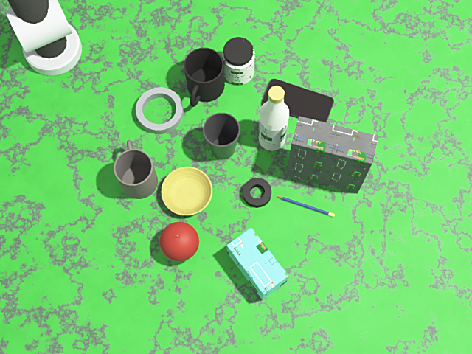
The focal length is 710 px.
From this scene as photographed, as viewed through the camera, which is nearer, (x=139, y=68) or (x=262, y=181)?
(x=262, y=181)

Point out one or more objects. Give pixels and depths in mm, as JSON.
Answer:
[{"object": "jar", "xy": [238, 60], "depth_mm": 1539}]

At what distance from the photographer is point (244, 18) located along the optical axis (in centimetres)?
169.3

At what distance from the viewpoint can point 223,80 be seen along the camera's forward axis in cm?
159.2

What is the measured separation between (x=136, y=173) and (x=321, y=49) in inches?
20.50

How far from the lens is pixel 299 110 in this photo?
1604 mm

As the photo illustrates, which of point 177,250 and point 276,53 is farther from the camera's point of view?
point 276,53

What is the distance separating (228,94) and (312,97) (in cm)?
19.1

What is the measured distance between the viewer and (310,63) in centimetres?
165.3

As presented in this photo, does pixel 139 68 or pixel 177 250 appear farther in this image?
pixel 139 68

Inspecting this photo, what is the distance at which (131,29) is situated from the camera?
1.687 m

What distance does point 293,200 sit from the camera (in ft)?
5.042

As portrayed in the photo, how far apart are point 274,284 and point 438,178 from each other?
17.52 inches

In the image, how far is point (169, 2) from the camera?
1.709m

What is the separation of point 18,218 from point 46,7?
0.454 metres

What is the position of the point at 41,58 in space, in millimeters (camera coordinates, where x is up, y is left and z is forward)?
(270, 443, 1624)

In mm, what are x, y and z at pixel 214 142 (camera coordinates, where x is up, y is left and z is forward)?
(76, 48, 1586)

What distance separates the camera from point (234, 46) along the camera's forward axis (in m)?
1.551
